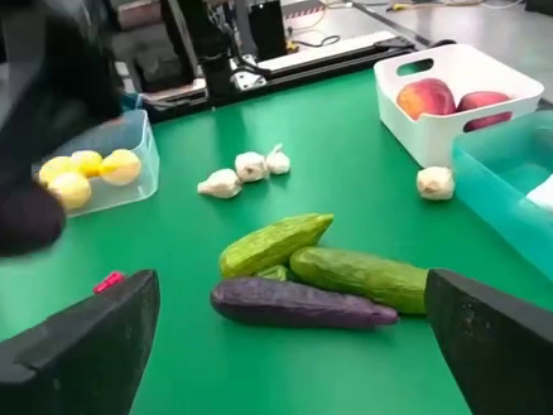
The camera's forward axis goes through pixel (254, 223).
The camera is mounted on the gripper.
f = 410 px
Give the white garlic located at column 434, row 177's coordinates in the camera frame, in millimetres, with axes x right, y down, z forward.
(206, -51, 475)
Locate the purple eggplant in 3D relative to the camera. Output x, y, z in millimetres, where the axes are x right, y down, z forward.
(1, 74, 377)
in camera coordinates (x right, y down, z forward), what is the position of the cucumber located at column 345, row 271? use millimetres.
(83, 48, 388)
